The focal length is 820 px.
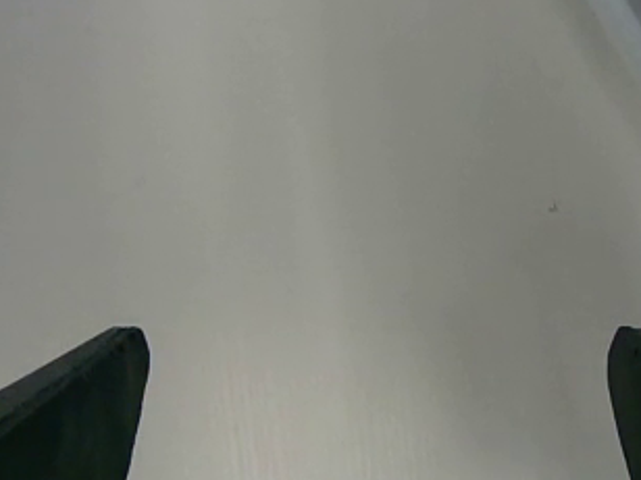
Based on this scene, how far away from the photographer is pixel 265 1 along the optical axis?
0.470 meters

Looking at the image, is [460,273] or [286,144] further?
[286,144]

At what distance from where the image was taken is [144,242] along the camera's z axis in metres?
0.478

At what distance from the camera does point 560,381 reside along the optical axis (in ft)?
1.360

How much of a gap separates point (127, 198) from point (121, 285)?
0.051m

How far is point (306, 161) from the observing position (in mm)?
457

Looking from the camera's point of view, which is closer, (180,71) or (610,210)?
(610,210)

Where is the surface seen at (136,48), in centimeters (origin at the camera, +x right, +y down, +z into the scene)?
(-10.7, -11.2, 48.8)

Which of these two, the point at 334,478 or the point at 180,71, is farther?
the point at 180,71

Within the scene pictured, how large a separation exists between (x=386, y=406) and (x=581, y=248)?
13.3cm

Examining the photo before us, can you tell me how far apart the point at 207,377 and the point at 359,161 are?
0.148 m

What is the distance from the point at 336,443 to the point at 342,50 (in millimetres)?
217

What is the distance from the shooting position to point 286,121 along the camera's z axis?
0.462 m

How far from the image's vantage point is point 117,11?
0.493m

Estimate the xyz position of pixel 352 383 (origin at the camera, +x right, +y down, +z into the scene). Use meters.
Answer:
(0.018, 0.078, 0.442)

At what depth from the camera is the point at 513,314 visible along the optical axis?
1.388 ft

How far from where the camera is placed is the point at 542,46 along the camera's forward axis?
0.429 meters

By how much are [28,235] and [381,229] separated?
0.213m

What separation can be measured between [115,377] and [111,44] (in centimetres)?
39.3

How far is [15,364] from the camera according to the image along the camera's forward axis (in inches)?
19.42

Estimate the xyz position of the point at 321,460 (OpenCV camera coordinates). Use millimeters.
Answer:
(1, 120, 443)
